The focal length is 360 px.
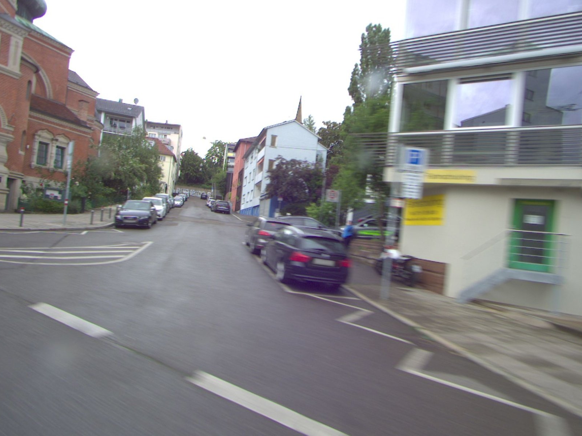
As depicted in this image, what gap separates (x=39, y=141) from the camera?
2518 centimetres

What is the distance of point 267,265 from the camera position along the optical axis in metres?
11.9

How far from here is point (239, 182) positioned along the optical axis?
61.3 metres

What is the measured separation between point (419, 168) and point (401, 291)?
334cm

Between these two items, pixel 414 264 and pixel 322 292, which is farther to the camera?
pixel 414 264

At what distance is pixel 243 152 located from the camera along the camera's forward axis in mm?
66513

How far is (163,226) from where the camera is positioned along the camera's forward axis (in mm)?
21012

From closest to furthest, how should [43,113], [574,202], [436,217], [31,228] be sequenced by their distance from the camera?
[574,202] < [436,217] < [31,228] < [43,113]

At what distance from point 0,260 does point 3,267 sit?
825 mm

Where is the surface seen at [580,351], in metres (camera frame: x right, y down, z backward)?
(4.79, 2.13, -6.07)

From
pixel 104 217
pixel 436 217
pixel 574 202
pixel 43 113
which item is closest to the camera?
pixel 574 202

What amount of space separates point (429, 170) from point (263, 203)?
29.3m

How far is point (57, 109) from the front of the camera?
27.9 metres

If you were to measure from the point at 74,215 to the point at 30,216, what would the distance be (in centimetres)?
219

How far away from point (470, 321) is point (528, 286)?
10.5ft

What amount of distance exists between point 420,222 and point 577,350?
5993 millimetres

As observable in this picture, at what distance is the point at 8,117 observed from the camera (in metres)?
20.0

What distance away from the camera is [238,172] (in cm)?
6694

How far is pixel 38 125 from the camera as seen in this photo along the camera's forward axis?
82.1ft

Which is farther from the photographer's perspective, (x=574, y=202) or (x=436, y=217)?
(x=436, y=217)

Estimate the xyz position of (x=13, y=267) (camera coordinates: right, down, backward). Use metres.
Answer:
(-5.27, 0.92, -6.60)

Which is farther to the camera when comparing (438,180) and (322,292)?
(438,180)

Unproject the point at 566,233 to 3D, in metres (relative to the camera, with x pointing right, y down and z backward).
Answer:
(6.88, 0.37, -9.24)
